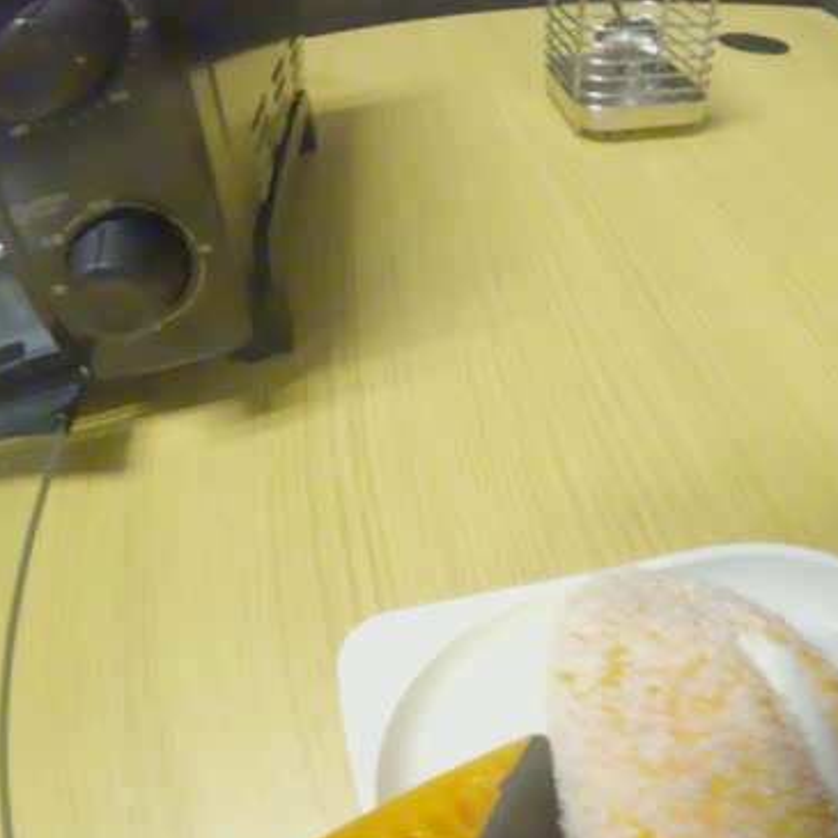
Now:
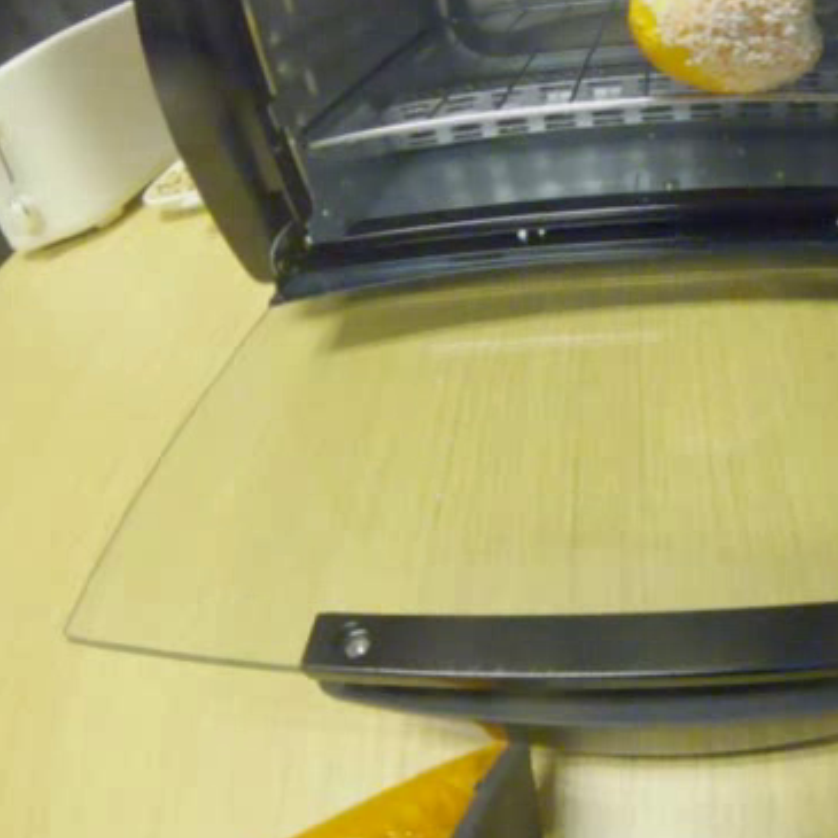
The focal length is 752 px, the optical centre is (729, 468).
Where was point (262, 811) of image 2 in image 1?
out of view
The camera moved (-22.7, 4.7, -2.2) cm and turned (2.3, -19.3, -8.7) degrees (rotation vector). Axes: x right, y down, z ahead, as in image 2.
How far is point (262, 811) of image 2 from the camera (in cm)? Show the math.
Match in image 1: out of view, so can't triangulate
Depth ≈ 13.9 cm
